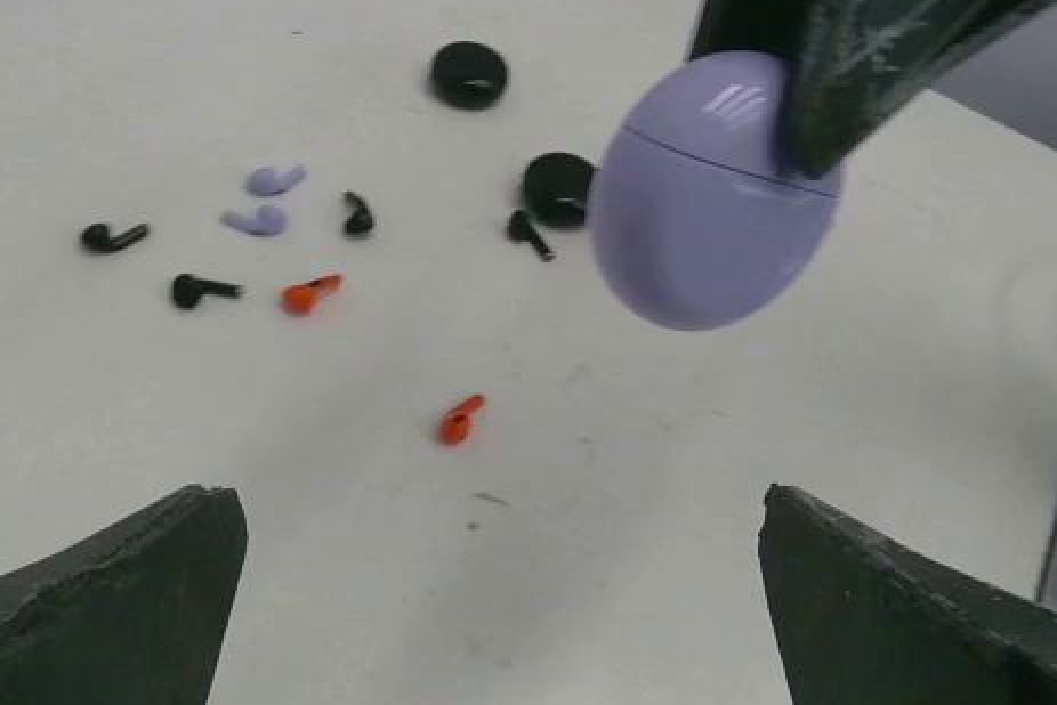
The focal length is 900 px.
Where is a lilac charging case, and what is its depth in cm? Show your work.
Position in the image: (704, 217)
Edges: (654, 89), (761, 303)
Apparent size = sqrt((761 - 654)^2 + (303 - 89)^2) = 239 px
True size ≈ 4.1 cm
Distance = focal length * true size / apparent size = 900 * 4.1 / 239 = 15.4 cm
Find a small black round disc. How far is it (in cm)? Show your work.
Position in the image: (471, 71)
Edges: (432, 75), (507, 75)
Apparent size = 507 - 432 = 75 px
True size ≈ 4.6 cm
Distance = focal length * true size / apparent size = 900 * 4.6 / 75 = 55.2 cm
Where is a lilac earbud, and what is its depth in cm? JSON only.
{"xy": [268, 183], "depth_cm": 47.6}
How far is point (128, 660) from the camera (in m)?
0.108
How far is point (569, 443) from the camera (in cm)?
42.1
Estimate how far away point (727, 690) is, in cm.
36.5
